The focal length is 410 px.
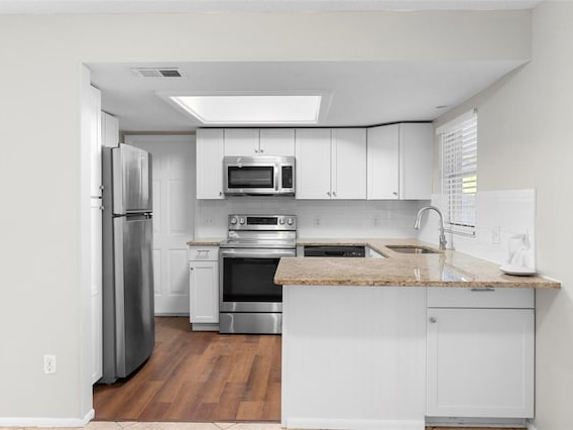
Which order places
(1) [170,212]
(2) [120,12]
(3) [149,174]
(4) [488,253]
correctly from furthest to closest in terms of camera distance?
(1) [170,212] → (3) [149,174] → (4) [488,253] → (2) [120,12]

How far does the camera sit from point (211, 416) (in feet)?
8.24

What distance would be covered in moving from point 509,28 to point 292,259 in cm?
189

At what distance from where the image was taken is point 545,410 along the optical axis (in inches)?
84.2

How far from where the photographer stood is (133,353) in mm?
3119

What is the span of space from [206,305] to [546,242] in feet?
10.2

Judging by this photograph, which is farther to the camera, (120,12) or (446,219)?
(446,219)

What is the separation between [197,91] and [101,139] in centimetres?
83

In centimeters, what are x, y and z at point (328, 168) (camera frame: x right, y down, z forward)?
(46, -51, 446)

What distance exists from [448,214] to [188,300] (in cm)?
308

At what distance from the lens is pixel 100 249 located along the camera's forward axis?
9.36 feet

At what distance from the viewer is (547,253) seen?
219 centimetres

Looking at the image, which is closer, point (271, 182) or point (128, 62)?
point (128, 62)

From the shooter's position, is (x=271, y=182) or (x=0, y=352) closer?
(x=0, y=352)

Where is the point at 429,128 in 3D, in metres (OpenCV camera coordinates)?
(1.43, -0.87, 4.10)

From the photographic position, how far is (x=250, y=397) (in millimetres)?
2764

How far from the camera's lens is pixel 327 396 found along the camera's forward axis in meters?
2.28

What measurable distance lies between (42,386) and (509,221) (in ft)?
9.82

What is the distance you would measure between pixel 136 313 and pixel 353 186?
2.51 m

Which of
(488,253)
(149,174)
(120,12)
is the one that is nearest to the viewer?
(120,12)

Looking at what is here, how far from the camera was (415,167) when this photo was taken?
4.13 meters

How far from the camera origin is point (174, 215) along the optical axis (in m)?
4.91

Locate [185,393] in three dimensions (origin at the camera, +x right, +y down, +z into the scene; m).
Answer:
(-0.70, 1.23, 2.84)
